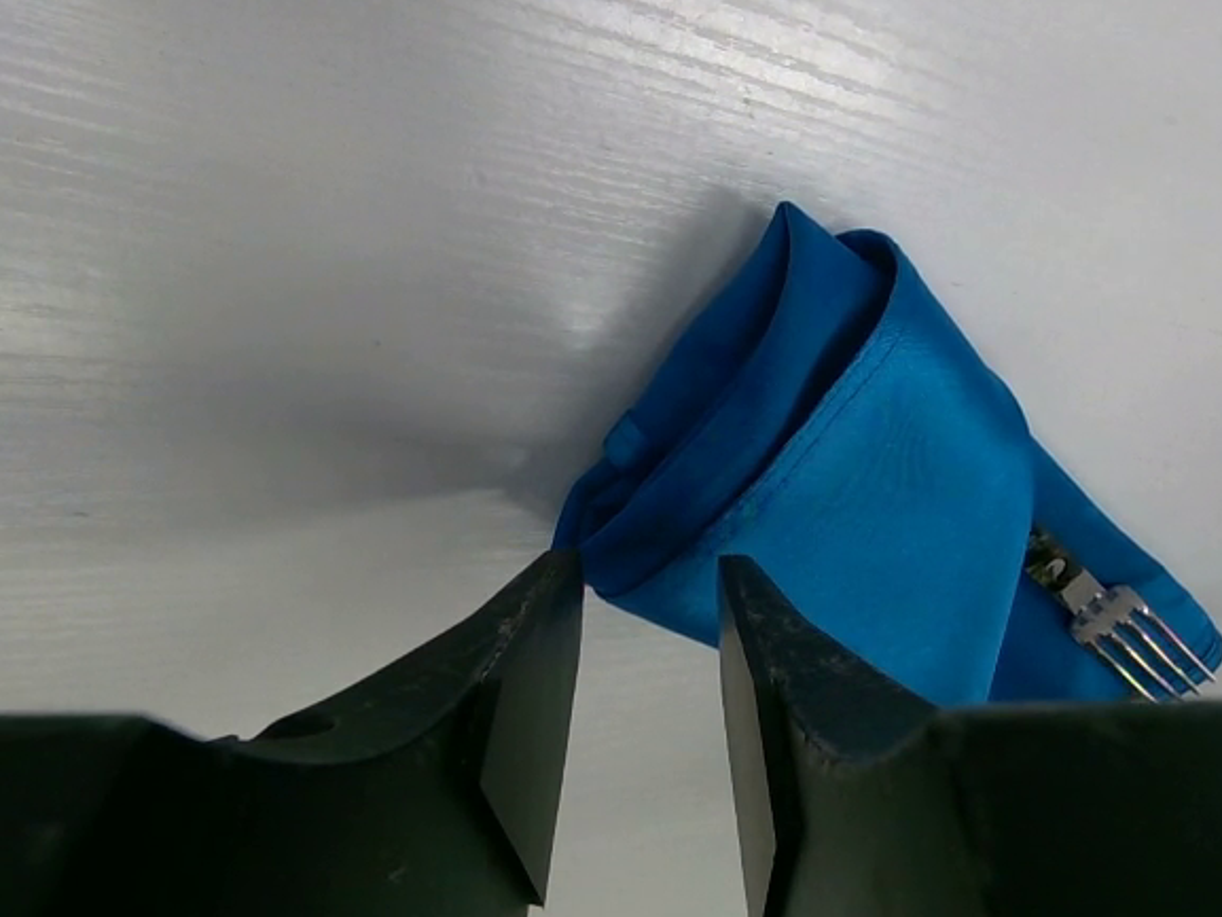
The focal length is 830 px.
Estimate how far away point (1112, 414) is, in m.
0.234
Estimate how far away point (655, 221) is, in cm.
15.0
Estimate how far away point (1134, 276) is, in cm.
21.0
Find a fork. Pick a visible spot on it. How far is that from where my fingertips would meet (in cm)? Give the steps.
Where the fingertips would meet: pixel (646, 566), depth ≈ 14.9 cm
Fork: pixel (1112, 623), depth ≈ 25.6 cm
Forward = object depth - fingertip depth = 25.6 - 14.9 = 10.7 cm
Right of the fingertips ≈ 14.1 cm
Down from the fingertips ≈ 3.0 cm
Total distance = √(forward² + right² + down²) = √(10.7² + 14.1² + 3.0²) = 18.0 cm
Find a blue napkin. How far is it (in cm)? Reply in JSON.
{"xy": [822, 433], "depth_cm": 15.1}
